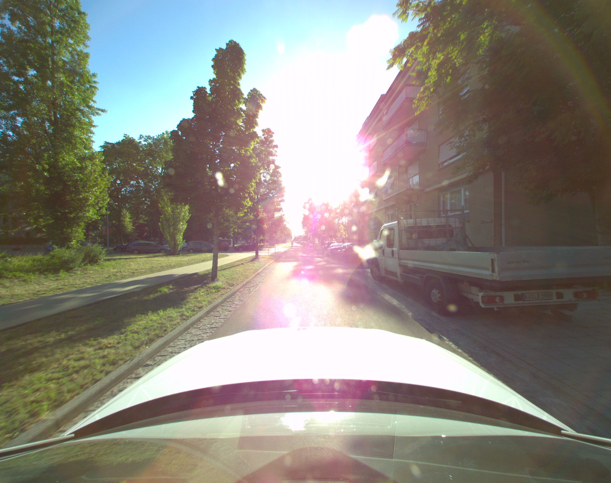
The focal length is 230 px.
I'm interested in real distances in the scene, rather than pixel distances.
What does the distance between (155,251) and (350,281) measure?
87.5ft

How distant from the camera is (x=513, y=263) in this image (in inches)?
133

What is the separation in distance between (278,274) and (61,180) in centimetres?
1590

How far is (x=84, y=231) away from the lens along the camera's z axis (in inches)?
661

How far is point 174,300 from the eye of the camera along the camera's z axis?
19.0 feet

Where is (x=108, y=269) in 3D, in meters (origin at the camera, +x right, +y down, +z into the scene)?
(-9.38, 1.34, 10.66)

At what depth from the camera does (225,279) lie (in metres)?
8.34

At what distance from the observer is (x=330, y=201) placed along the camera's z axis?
58737 millimetres

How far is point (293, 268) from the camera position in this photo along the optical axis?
40.3ft

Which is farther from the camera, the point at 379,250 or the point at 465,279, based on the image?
the point at 379,250

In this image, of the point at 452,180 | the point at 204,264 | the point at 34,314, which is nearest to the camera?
the point at 34,314

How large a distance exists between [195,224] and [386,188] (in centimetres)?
3410

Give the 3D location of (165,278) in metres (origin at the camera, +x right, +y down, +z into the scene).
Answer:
(-5.51, 1.45, 8.74)

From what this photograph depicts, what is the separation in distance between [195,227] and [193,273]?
33552 mm

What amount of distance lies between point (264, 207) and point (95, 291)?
12719 millimetres

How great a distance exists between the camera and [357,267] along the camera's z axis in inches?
511

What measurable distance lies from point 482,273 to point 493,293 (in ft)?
1.86

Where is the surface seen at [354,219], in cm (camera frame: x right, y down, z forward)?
(618, -278, 3138)

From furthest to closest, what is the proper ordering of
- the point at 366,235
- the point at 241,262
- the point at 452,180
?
the point at 366,235 > the point at 241,262 > the point at 452,180

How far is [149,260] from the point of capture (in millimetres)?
14806

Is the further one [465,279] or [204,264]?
[204,264]

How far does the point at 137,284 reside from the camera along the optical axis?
7661 millimetres

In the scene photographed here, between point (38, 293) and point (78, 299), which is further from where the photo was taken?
point (38, 293)
